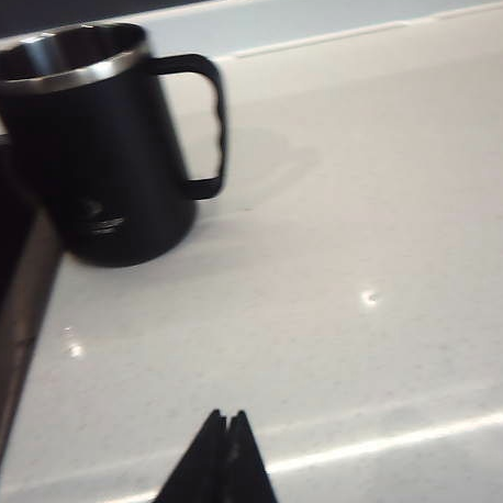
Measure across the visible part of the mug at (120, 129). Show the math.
True size ~ 13.3 cm
Edge pixels: (79, 26), (168, 249)
Size in pixels = sqrt((168 - 79)**2 + (249 - 26)**2) = 240 px
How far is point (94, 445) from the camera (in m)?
0.198
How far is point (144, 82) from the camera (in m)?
0.238
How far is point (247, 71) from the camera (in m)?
0.513
